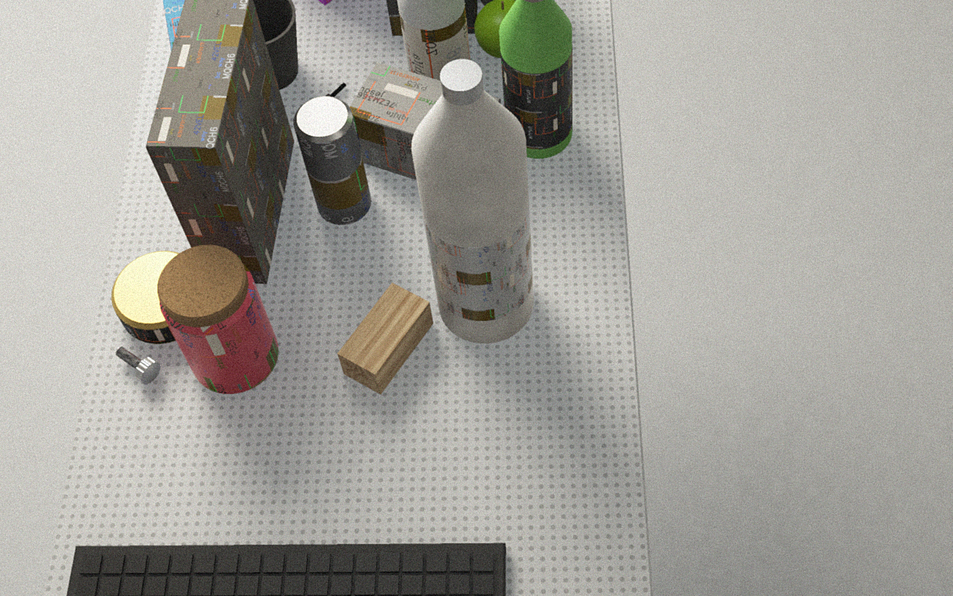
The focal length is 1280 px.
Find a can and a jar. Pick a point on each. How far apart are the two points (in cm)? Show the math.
Can: pixel (333, 159), depth: about 114.4 cm
Jar: pixel (217, 319), depth: about 104.0 cm
Offset across the image: about 16.3 cm
Depth offset = 114.4 - 104.0 = 10.4 cm
Straight-line distance = sqrt(offset across the image^2 + depth offset^2) = sqrt(16.3^2 + 10.4^2) = 19.3 cm
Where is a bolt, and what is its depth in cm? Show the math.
Position in the image: (142, 367)
Edge pixels: (118, 349), (156, 377)
Span in pixels = sqrt((156 - 118)^2 + (377 - 349)^2) = 47 px
True span: about 4.4 cm
Depth = focal length * true span / span in pixels = 1280 * 4.4 / 47 = 119.8 cm
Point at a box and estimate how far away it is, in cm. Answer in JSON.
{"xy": [222, 132], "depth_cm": 104.8}
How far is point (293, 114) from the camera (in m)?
1.312
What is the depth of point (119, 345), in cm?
117.9
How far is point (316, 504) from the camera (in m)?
1.083
